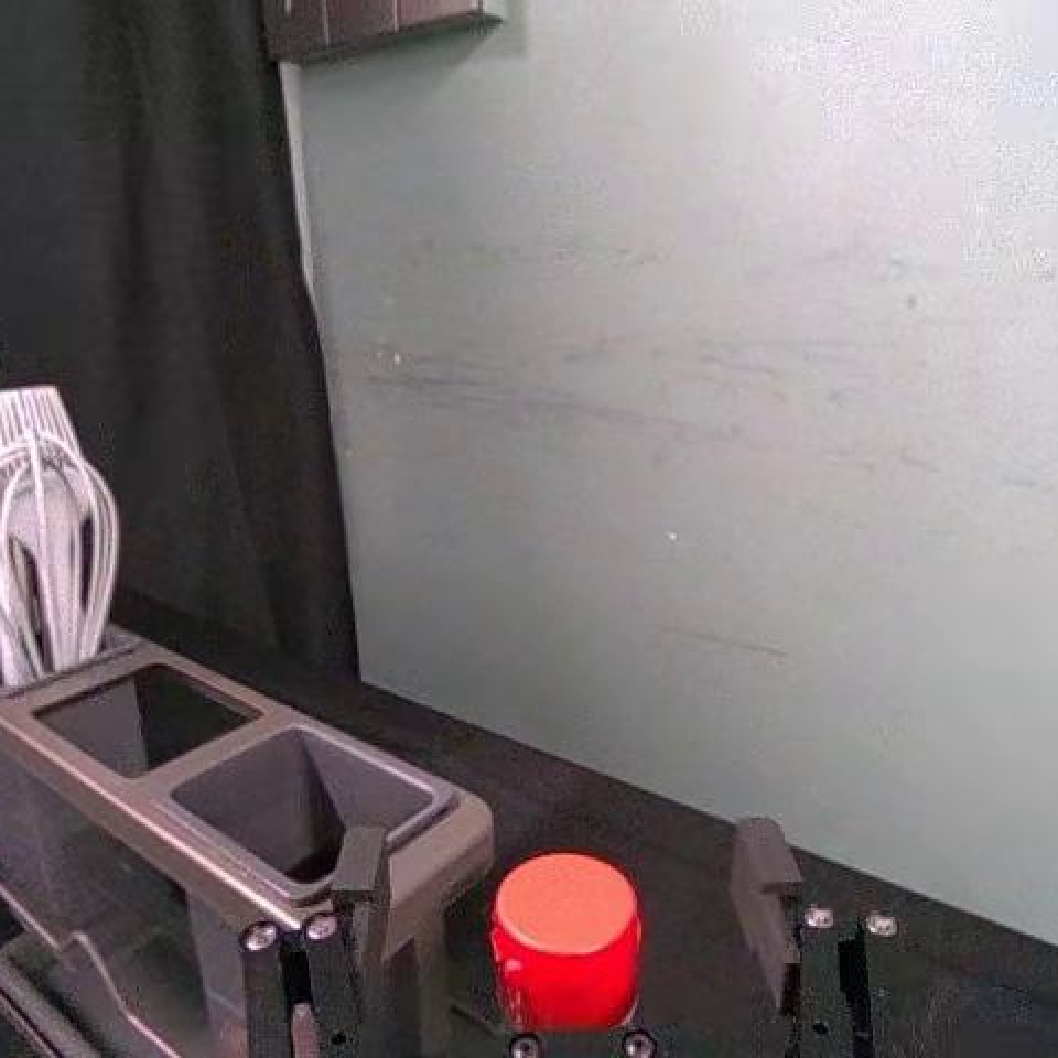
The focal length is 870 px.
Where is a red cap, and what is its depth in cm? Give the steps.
Position in the image: (563, 909)
Endpoints: (492, 941), (640, 941)
Size in the image = 640 - 492 = 148 px
Real size ≈ 3.0 cm
Distance from the camera = focal length * real size / size in the image = 870 * 3.0 / 148 = 17.6 cm
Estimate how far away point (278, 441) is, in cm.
95.9
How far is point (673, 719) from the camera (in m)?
0.83
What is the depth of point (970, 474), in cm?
62.0
